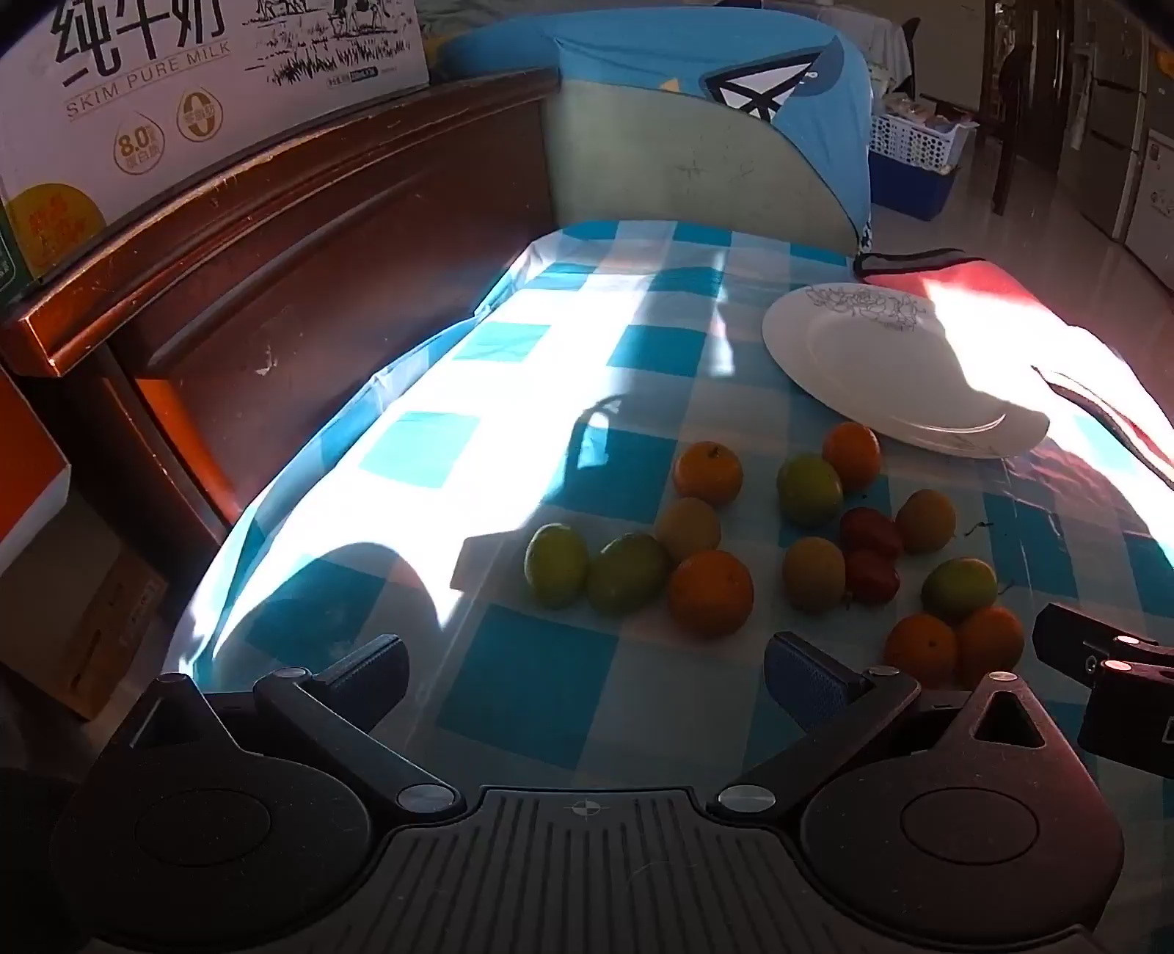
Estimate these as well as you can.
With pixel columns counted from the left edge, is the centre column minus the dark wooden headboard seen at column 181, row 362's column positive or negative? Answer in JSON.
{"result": "positive"}
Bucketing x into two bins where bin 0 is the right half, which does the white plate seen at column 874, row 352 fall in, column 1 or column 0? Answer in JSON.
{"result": "column 0"}
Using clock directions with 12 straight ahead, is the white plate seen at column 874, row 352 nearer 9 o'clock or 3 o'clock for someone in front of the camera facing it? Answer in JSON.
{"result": "9 o'clock"}
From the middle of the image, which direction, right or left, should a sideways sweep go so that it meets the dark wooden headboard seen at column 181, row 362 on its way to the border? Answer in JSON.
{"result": "left"}
